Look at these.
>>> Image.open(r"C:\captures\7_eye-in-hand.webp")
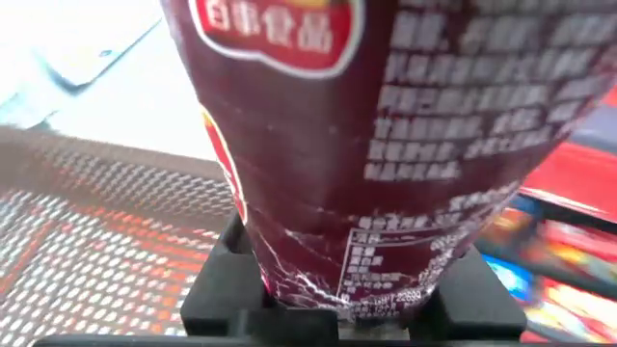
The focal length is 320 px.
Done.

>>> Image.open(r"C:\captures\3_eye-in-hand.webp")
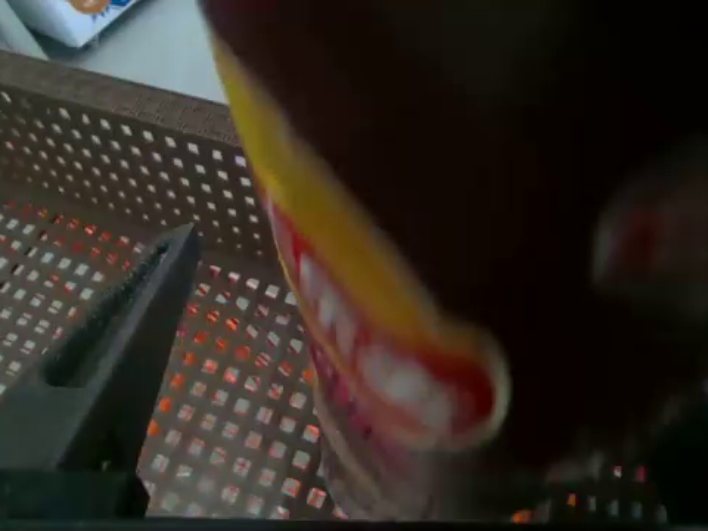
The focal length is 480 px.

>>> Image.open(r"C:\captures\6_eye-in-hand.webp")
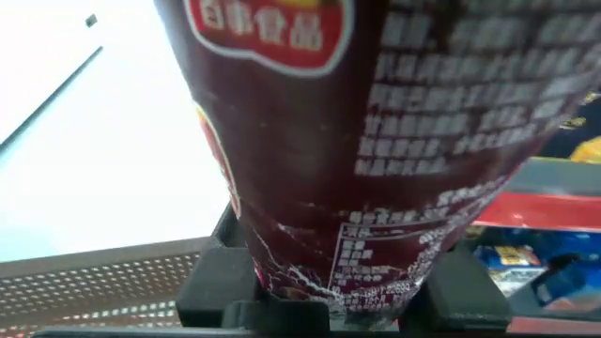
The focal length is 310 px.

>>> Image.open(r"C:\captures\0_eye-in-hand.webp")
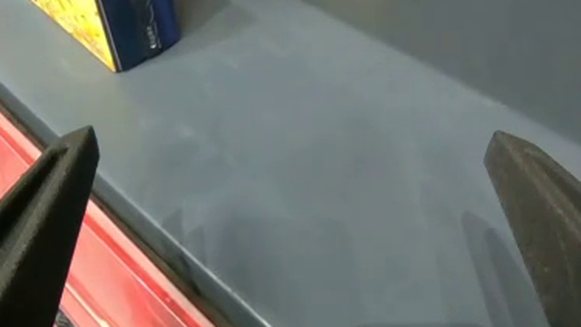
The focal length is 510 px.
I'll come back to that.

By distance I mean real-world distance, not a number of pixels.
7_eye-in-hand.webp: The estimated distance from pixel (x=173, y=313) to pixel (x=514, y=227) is 55 cm.
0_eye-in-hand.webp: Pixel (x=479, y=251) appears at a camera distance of 17 cm.
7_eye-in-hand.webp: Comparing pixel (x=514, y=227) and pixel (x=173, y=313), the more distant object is pixel (x=514, y=227).
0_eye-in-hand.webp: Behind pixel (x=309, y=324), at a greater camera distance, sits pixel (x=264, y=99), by 6 cm.
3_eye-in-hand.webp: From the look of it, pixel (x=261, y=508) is 19 cm from the camera.
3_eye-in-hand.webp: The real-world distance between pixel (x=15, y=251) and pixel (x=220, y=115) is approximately 15 cm.
